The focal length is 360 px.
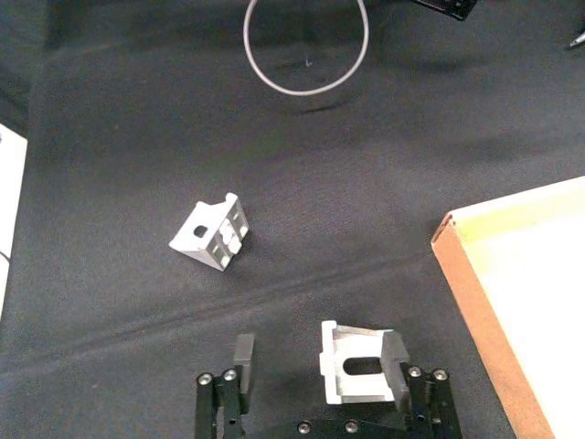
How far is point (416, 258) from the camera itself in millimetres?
226

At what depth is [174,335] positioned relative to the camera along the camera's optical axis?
0.21m

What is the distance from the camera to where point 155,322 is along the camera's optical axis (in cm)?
21.7

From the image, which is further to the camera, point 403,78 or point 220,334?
point 403,78

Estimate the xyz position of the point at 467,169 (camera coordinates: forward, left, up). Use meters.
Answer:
(0.256, -0.126, 0.036)

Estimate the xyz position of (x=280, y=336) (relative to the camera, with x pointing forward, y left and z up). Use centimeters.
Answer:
(21.0, 0.7, -6.8)

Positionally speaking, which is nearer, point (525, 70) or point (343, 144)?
point (343, 144)

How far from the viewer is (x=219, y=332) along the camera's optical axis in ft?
0.70

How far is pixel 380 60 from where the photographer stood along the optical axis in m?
0.31

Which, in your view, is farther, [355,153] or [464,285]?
[355,153]

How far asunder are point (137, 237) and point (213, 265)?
0.201 ft

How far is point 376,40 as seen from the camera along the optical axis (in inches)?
12.47

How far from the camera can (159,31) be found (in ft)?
1.11

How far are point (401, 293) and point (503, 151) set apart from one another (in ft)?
0.45

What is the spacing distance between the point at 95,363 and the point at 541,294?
266 mm

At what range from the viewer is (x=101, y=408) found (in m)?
0.20

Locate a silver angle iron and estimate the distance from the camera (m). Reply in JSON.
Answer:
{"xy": [355, 371], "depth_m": 0.194}

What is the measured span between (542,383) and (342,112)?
21.8 centimetres
